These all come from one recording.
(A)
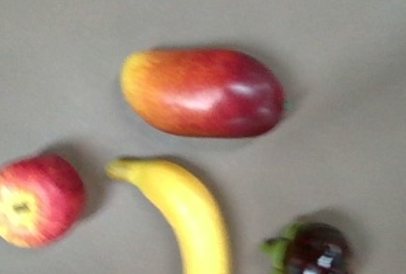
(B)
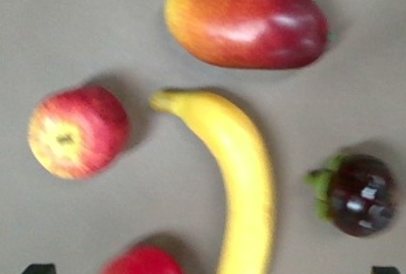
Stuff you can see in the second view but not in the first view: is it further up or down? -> down
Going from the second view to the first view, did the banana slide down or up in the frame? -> down
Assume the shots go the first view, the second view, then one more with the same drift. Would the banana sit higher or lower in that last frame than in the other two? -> higher
